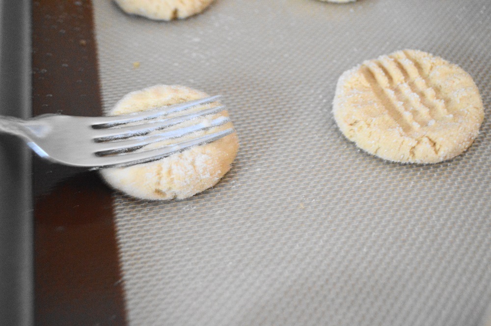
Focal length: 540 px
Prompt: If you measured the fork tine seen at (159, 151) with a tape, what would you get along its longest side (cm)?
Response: 4.4 cm.

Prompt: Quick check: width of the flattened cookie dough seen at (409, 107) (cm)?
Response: Around 5.4 cm, I'd say.

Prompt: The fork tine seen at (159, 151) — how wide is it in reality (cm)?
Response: Roughly 0.3 cm.

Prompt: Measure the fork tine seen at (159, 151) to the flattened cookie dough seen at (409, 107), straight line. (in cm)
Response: Looks like 9.1 cm.

